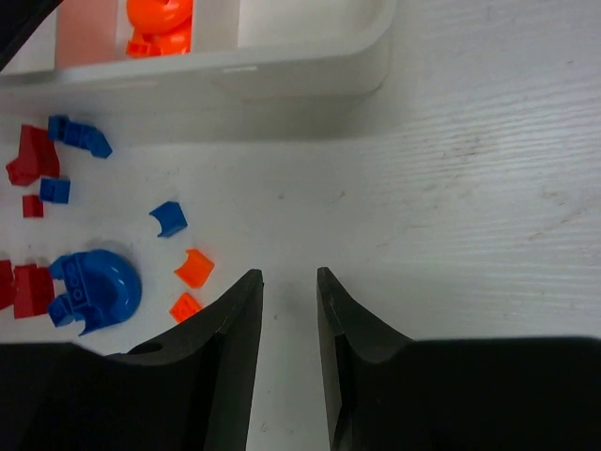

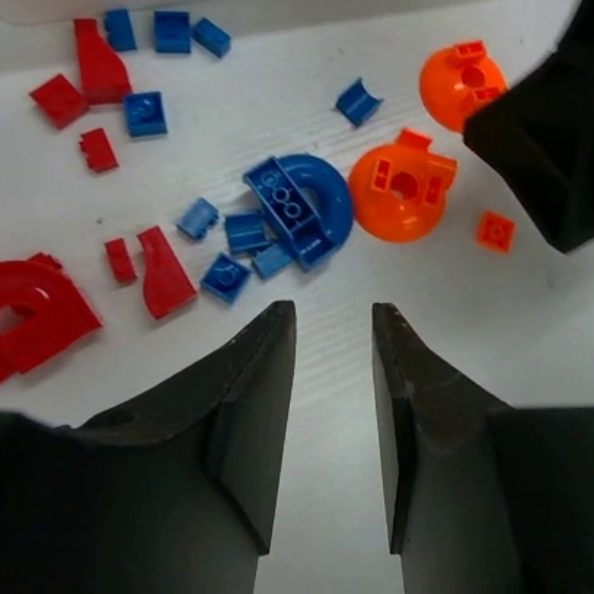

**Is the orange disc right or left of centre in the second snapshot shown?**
Right

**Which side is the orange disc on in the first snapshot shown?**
Left

